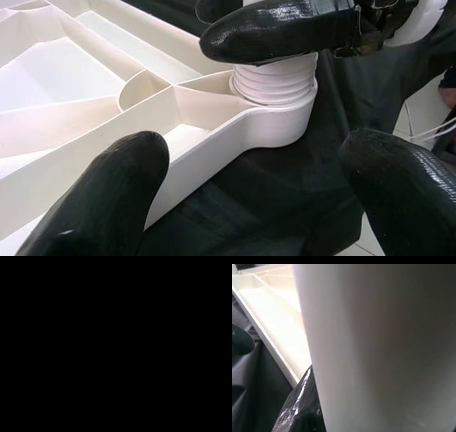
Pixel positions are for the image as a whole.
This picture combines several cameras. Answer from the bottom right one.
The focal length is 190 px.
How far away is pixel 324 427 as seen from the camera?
2.52 inches

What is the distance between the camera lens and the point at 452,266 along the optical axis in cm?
3.9

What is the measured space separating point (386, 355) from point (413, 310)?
0.015 meters

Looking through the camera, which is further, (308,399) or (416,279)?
(308,399)

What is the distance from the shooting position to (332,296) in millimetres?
52

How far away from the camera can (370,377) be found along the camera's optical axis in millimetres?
58

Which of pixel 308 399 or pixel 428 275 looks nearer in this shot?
pixel 428 275

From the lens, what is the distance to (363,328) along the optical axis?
0.051 m

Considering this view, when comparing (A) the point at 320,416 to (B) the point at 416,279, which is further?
(A) the point at 320,416

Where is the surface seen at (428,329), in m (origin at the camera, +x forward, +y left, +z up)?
(0.047, -0.022, 0.005)

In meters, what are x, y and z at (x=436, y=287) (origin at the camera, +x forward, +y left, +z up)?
(0.042, -0.022, 0.014)

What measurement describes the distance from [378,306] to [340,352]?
2.0cm

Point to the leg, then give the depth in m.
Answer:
[393,339], 0.049 m

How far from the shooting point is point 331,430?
0.213ft

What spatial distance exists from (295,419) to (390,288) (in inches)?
1.86

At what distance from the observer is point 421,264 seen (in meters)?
0.040

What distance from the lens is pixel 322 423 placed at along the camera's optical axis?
0.207ft
